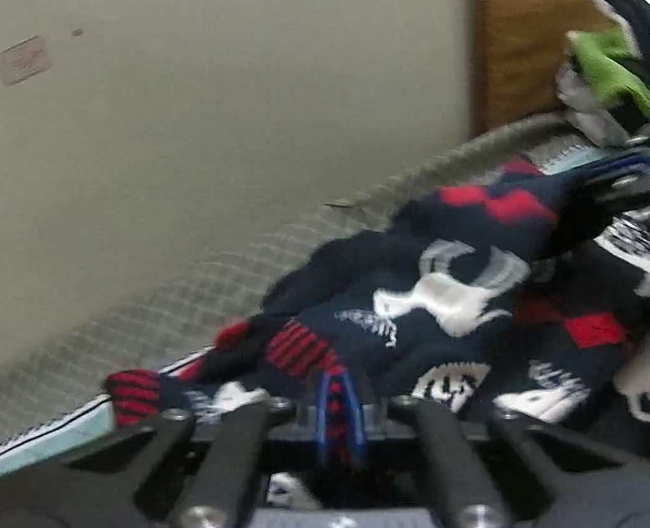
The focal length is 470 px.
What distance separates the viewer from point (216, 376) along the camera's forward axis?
241 millimetres

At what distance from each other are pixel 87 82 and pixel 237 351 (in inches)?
7.70

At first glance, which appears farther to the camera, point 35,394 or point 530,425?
point 35,394

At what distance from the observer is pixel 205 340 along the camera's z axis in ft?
0.979

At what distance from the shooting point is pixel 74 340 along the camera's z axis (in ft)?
0.997

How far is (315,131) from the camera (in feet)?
1.131

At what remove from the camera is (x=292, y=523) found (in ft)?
0.196

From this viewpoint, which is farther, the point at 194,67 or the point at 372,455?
the point at 194,67

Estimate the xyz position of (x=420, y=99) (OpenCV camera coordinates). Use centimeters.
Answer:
(7.9, -13.8, 37.4)

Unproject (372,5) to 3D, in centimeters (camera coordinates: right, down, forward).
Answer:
(3.5, -19.9, 32.4)

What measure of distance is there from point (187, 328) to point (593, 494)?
0.919 ft

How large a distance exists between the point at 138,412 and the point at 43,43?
0.230 metres

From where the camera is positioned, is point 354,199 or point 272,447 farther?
point 354,199

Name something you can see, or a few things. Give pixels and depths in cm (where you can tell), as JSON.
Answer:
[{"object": "red-striped cuff", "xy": [302, 357]}, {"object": "pale wall", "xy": [142, 27], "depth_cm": 26.2}]

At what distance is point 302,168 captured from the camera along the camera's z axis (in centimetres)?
35.1

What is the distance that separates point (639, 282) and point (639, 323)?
22mm

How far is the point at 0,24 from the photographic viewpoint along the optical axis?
21.7cm

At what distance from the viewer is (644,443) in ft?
0.465
